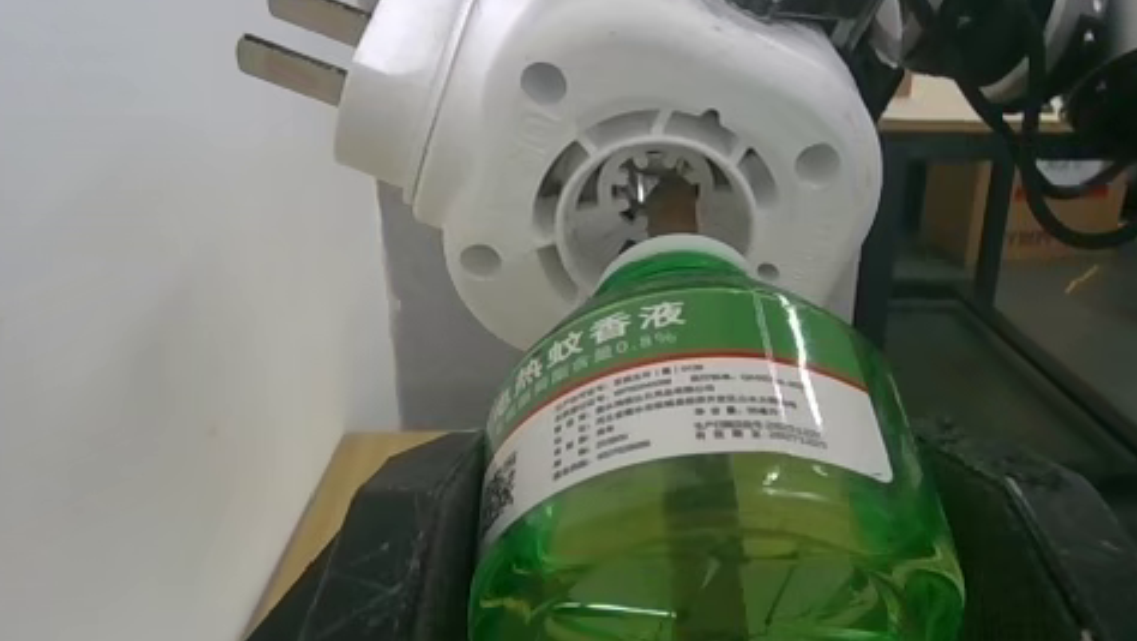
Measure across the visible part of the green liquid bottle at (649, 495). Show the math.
True span ≈ 3.7 cm
Opposite edges: (487, 480), (946, 524)
Apparent span = √((946 - 487)² + (524 - 480)²) = 461 px
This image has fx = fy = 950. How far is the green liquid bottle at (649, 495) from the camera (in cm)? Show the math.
Distance from the camera = focal length × true span / apparent span = 950 × 3.7 / 461 = 7.6 cm
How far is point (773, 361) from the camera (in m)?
0.076
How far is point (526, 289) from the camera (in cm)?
13.1
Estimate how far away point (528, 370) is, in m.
0.086
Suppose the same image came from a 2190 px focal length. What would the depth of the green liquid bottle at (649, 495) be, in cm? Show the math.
Distance from the camera = focal length × true span / apparent span = 2190 × 3.7 / 461 = 17.6 cm
